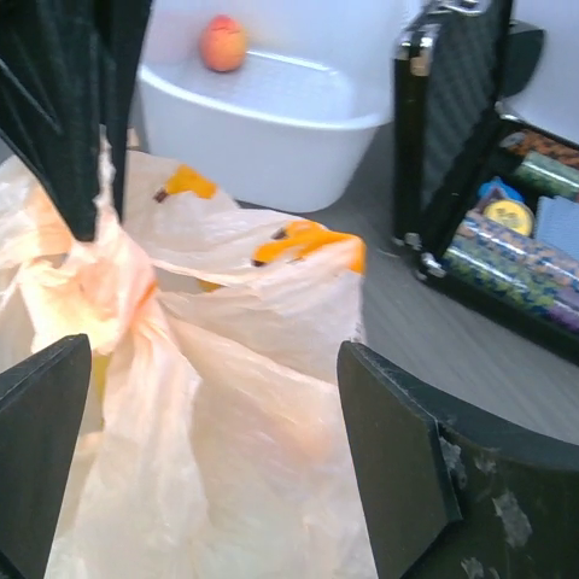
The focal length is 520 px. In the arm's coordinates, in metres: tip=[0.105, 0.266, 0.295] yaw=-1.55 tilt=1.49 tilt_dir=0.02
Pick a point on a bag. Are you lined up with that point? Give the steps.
Bag: pixel (274, 284)
Going straight down, the gripper lands at: (199, 417)
Error right in the image ≈ 0.027 m
Error up in the image ≈ 0.045 m
Image right, in the arm's axes = (cos(yaw), sin(yaw)) = (cos(-1.55), sin(-1.55)) = (0.021, -1.000)
Image up, in the arm's axes = (-sin(yaw), cos(yaw)) = (1.000, 0.021)
Move = error right × image right + error up × image up = 0.027 × (0.021, -1.000) + 0.045 × (1.000, 0.021) = (0.046, -0.026) m
Target = tip + move = (0.105, 0.266) + (0.046, -0.026) = (0.151, 0.240) m
Distance to move = √(0.046² + (-0.026)²) = 0.053 m
Lined up (within 0.02 m)? 0.053 ≥ 0.02, so no
